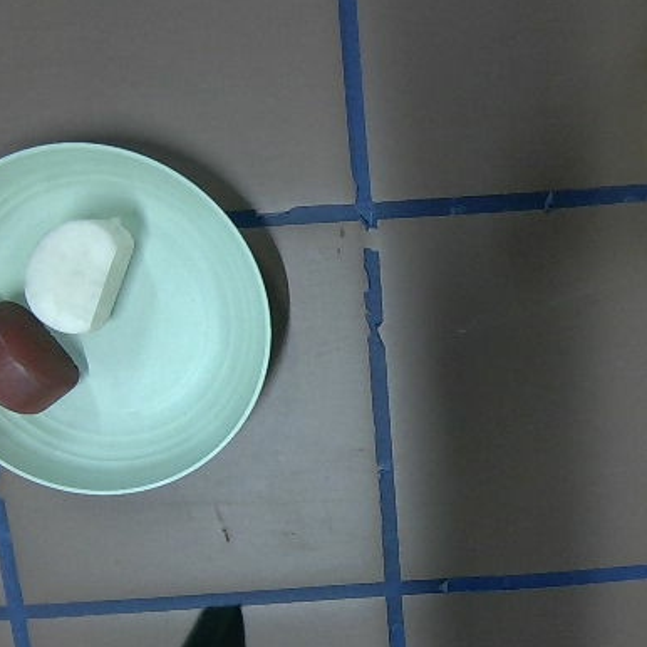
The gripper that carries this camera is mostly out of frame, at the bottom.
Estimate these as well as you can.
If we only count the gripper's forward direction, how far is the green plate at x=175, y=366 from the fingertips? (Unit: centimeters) 31
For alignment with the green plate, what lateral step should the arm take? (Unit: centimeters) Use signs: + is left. +16
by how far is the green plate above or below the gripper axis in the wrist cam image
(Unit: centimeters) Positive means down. -1
